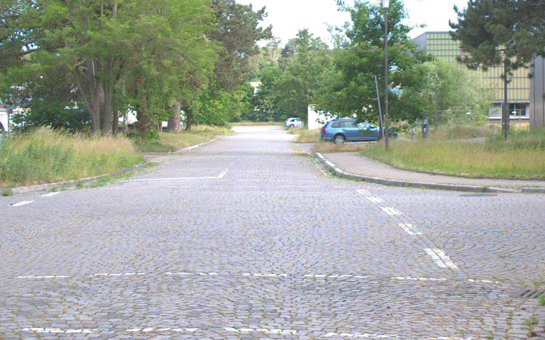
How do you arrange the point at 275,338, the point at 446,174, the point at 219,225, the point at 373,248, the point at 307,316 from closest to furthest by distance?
the point at 275,338
the point at 307,316
the point at 373,248
the point at 219,225
the point at 446,174

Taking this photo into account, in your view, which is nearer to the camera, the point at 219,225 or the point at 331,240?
the point at 331,240

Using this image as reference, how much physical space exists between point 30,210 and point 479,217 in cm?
723

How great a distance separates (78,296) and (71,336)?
6.07 feet

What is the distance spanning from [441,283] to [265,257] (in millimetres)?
2197

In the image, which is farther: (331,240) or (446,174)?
(446,174)

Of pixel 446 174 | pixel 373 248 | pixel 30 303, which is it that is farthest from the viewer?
pixel 446 174

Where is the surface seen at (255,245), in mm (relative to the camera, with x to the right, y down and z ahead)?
(-191, 855, 14840)

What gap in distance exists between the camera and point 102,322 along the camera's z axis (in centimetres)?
967

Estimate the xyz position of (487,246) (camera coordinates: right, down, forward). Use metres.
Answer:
(2.47, 0.88, 14.95)

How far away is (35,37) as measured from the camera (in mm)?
59300

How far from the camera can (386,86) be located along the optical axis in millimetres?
53091

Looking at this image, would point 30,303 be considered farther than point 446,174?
No

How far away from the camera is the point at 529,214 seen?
64.6 ft

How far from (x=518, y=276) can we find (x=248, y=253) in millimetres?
2930

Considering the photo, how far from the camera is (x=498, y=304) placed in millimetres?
10919

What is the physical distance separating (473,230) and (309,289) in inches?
227

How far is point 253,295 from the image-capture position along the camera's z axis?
1104cm

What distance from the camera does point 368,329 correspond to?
9.52 m

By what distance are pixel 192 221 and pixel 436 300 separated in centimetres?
755

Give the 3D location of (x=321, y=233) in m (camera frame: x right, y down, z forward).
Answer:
(0.61, 0.79, 16.35)

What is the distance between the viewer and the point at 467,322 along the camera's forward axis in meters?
9.97

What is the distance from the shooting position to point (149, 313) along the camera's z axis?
32.7ft
